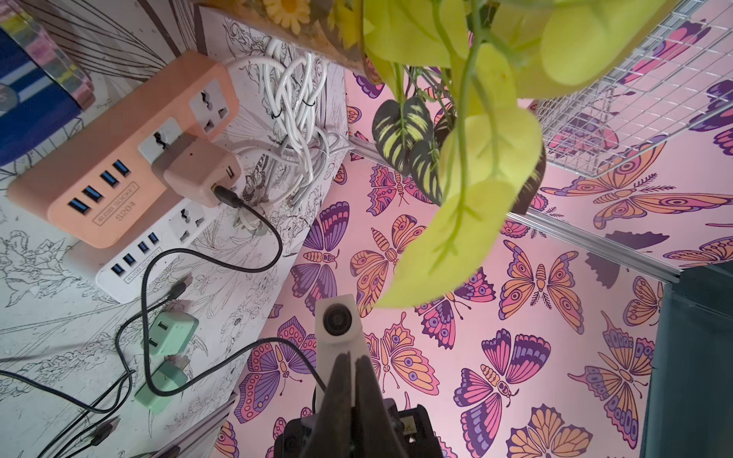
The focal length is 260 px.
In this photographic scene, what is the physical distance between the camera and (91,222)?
16.7cm

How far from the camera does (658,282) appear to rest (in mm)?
688

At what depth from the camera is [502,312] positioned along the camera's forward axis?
0.681m

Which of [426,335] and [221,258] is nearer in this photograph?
[221,258]

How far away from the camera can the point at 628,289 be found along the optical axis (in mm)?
685

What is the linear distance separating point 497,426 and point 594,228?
1.751ft

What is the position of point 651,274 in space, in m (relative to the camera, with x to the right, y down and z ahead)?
(0.797, 0.126, 0.688)

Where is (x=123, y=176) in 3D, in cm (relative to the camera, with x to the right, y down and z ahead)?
(-15.7, -3.0, 17.5)

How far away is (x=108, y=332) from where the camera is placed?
0.241 m

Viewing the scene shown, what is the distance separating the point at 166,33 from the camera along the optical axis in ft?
0.637

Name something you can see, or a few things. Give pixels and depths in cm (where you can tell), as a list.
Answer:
- black cable [280, 247]
- pink adapter [199, 170]: 18.7 cm
- orange power strip [118, 170]: 17.1 cm

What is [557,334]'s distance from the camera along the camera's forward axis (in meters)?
0.662

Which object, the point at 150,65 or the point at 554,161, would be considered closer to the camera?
the point at 150,65

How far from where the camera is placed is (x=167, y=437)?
0.416m

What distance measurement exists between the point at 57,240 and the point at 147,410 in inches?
11.17

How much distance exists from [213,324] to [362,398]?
0.436m

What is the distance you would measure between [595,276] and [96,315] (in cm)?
100.2

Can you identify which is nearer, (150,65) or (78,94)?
(78,94)
